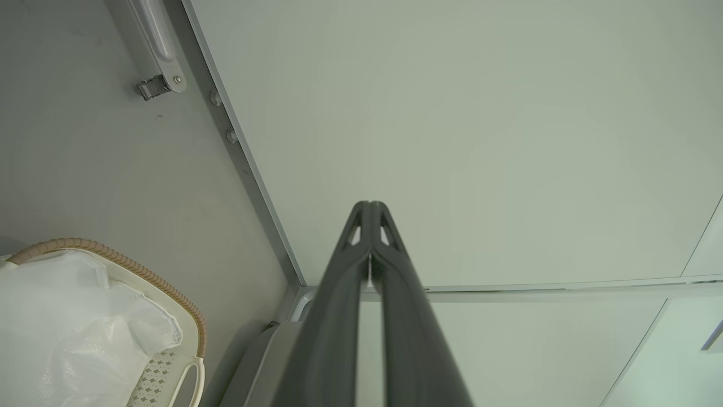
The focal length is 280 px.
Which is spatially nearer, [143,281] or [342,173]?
[143,281]

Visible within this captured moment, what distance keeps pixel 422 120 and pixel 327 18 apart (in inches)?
10.78

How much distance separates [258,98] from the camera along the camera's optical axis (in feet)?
2.051

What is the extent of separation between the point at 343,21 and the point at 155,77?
35.9 cm

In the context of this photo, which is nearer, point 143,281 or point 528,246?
point 143,281

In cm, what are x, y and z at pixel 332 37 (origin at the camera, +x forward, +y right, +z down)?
(53.9, -6.1, -30.8)

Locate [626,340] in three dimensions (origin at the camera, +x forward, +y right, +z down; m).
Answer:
(0.891, 0.887, 0.495)

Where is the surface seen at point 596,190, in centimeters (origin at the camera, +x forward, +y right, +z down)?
(62.4, 53.5, -0.8)

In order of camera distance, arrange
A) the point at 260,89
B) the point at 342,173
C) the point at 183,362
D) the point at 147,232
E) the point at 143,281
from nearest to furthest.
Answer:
1. the point at 143,281
2. the point at 183,362
3. the point at 147,232
4. the point at 260,89
5. the point at 342,173

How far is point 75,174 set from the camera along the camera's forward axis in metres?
0.393

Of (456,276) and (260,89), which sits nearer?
(260,89)

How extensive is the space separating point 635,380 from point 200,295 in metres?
1.576

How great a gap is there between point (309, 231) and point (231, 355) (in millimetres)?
373

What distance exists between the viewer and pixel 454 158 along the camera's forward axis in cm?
63.9

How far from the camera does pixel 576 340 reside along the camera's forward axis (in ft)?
3.034

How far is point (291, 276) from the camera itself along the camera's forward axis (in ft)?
3.356

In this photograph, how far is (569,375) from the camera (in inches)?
40.88

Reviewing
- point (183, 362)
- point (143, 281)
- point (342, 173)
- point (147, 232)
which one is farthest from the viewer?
point (342, 173)

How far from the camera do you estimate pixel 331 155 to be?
680 mm

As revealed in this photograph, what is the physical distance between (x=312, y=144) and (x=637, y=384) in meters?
1.548

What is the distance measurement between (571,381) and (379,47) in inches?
55.40

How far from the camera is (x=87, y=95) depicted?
16.35 inches

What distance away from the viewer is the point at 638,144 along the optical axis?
0.552m
